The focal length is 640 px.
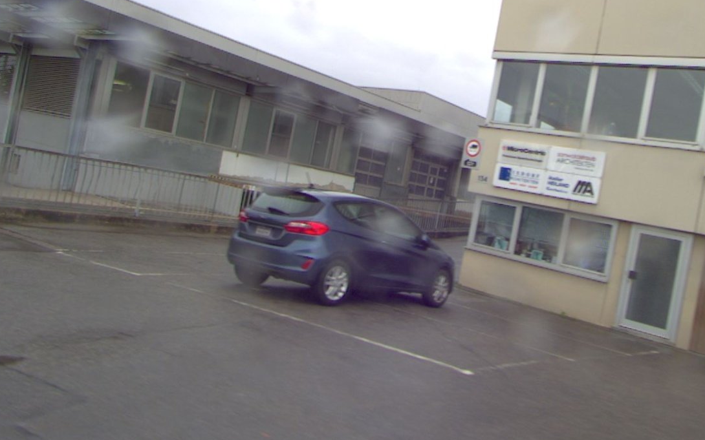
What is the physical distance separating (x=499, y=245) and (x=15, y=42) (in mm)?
18544

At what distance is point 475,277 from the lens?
1455 cm

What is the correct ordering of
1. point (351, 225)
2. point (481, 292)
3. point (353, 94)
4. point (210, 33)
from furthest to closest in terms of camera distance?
point (353, 94) > point (210, 33) > point (481, 292) > point (351, 225)

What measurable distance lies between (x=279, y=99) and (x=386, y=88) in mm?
10121

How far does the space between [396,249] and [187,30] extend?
632 inches

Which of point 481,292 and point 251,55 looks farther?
point 251,55

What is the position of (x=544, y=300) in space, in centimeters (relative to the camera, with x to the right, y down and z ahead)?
(414, 166, 1340)

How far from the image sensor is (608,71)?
49.4ft

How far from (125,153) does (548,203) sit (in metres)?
14.2

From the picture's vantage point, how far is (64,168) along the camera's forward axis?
20518 mm

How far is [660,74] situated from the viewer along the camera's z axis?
14.3 meters

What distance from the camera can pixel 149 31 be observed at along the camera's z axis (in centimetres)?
1798

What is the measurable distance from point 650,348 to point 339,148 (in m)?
19.5

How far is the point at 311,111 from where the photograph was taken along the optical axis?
27036 mm

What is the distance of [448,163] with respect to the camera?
36.2m

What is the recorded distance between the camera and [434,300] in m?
9.99

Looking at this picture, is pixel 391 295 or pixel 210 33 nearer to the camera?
pixel 391 295

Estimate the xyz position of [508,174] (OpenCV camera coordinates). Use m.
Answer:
(3.49, -0.99, 13.96)

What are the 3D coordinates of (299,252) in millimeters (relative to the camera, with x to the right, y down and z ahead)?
(-630, 382, 7920)

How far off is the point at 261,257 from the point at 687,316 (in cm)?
826

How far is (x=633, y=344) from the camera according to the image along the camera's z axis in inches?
426

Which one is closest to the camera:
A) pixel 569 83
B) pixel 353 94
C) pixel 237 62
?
pixel 569 83

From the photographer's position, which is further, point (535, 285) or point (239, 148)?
point (239, 148)
